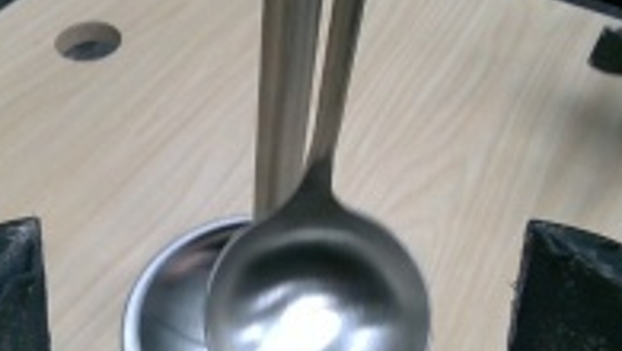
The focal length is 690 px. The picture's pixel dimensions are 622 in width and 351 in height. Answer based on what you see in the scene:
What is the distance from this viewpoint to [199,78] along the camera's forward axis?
1.620 ft

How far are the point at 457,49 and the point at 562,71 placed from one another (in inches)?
2.95

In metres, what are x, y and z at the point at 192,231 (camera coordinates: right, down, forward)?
(-0.068, 0.032, 0.388)

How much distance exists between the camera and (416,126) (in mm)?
477

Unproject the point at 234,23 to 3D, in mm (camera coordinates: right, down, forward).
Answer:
(-61, -118, 544)

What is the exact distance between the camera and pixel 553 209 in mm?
435

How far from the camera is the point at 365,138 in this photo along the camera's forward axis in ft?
1.520

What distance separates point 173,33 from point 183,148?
0.420 ft

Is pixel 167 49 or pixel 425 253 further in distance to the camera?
pixel 167 49

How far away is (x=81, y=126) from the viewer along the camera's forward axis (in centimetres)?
45.1

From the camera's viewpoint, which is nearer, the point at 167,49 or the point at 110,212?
the point at 110,212

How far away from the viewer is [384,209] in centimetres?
42.3

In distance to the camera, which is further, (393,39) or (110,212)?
(393,39)

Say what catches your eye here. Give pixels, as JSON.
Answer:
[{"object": "pole", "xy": [295, 14]}]

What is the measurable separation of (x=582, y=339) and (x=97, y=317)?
0.303 m

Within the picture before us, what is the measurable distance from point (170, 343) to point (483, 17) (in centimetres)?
37.2

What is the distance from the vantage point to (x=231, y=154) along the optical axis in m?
0.444

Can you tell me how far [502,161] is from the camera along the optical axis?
1.510 ft
